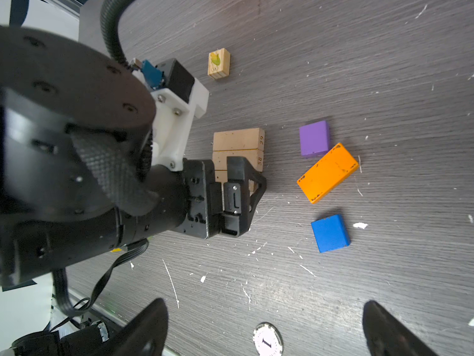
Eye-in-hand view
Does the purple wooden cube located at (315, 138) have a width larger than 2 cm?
yep
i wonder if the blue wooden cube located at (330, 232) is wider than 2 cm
yep
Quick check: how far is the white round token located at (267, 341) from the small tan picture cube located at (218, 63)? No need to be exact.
Around 34 cm.
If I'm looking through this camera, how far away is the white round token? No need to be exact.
Roughly 25 cm.
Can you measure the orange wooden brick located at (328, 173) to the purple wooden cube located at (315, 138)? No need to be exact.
approx 4 cm
